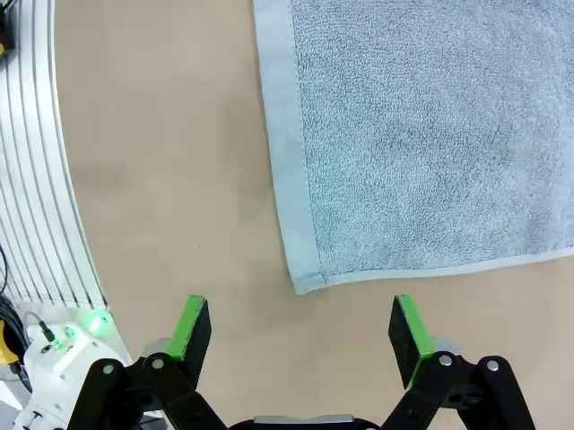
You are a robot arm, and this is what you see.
Query: Say the depth of the surface at (394, 190). Answer in cm.
Result: It's roughly 16.6 centimetres from the lens.
Query: Say the depth of the surface at (351, 129). Answer in cm.
Result: It's roughly 15.6 centimetres from the lens.
Query: Say the depth of the surface at (360, 349). Answer in cm.
Result: It's roughly 21.0 centimetres from the lens.
Query: Say the depth of the towel located at (430, 134). Answer in cm.
Result: It's roughly 15.4 centimetres from the lens.
Query: Say the depth of the surface at (69, 38). Answer in cm.
Result: It's roughly 14.2 centimetres from the lens.
Query: Say the depth of the surface at (91, 45). Answer in cm.
Result: It's roughly 14.4 centimetres from the lens.
